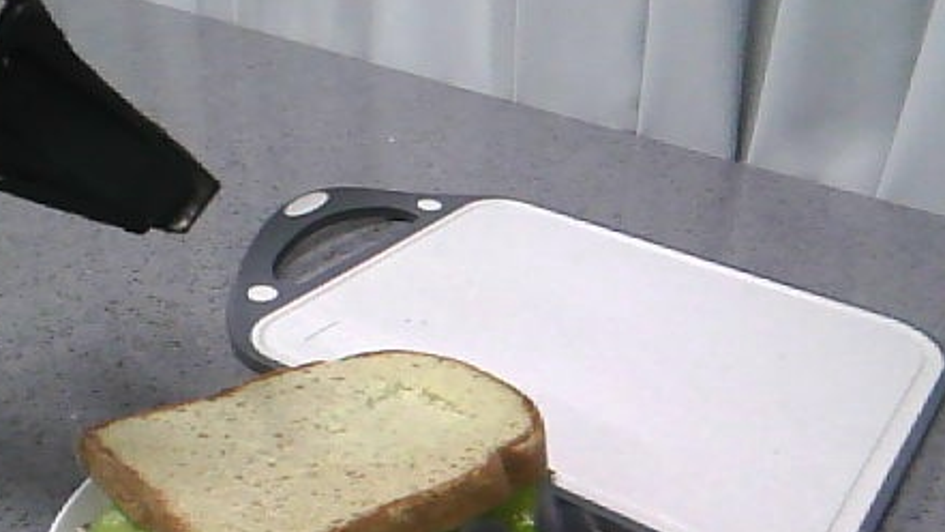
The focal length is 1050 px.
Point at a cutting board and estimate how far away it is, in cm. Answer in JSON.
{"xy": [738, 415], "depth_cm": 49.6}
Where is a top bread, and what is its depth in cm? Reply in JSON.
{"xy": [271, 485], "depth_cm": 33.8}
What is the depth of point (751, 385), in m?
0.52
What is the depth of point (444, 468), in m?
0.35
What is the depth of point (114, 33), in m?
0.96
